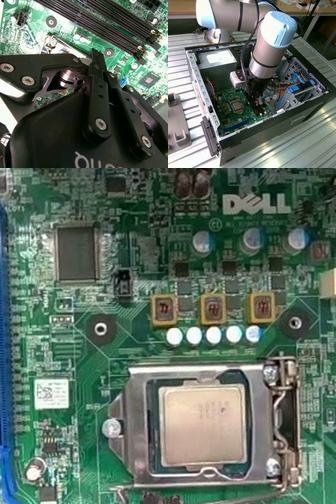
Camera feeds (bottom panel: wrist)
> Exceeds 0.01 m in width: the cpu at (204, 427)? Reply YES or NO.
YES.
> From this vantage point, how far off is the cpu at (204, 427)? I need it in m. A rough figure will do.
0.18 m or so.
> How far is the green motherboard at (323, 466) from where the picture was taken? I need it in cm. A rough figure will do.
19 cm or so.
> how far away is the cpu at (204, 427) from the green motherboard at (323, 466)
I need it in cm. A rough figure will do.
It's about 5 cm.
